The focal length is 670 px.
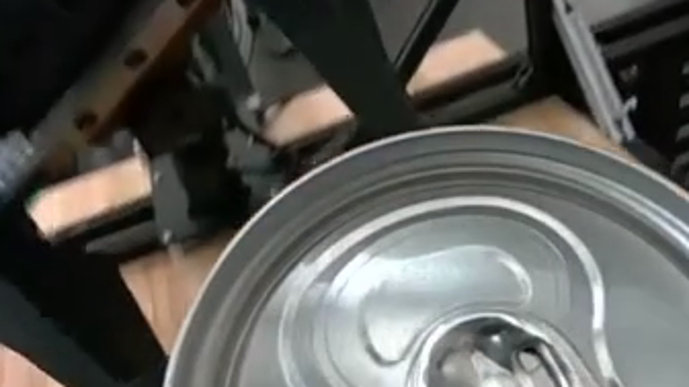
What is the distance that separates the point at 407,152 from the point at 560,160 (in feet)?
0.057

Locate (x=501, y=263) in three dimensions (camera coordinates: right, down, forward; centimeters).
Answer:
(1.7, 0.8, 7.2)

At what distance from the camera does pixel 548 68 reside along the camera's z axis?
0.691 meters

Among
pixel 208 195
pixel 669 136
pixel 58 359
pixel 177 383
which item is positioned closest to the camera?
pixel 177 383

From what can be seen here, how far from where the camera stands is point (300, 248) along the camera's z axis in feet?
0.240

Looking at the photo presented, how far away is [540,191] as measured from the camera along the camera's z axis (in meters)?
0.075

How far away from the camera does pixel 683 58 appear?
2.365ft

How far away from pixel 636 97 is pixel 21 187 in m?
0.700

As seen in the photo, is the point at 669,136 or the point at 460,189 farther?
the point at 669,136

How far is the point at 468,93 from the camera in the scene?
0.726m

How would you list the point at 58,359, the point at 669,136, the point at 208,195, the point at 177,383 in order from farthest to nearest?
the point at 669,136
the point at 208,195
the point at 58,359
the point at 177,383

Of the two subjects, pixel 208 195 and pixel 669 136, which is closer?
pixel 208 195

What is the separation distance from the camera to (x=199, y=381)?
6.8cm

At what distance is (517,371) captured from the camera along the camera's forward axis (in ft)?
0.217

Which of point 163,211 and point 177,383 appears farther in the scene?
point 163,211

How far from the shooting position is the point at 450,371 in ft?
0.218

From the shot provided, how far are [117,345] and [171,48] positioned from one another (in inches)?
2.96

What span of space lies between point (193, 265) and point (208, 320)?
57.4cm

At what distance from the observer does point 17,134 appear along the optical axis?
170 millimetres

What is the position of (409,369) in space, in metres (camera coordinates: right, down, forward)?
(0.007, 0.018, 0.067)

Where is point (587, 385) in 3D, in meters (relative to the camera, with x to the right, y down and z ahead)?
(0.024, 0.019, 0.064)

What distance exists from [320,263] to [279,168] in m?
0.607
